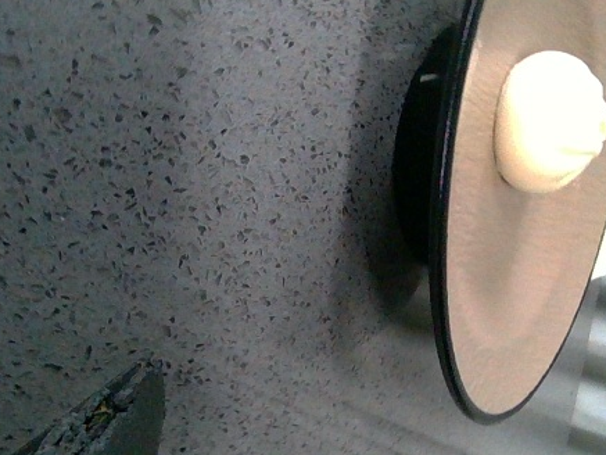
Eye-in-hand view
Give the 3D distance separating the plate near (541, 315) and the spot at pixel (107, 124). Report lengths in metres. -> The distance is about 0.239 metres.
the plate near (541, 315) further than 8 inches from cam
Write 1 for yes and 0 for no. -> 1
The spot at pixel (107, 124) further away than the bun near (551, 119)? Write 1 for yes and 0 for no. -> 0
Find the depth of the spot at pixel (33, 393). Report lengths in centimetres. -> It's 11.8 centimetres away.
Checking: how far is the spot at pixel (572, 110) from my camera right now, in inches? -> Somewhere near 8.3 inches.
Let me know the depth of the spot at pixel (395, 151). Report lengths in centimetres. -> Roughly 21.6 centimetres.
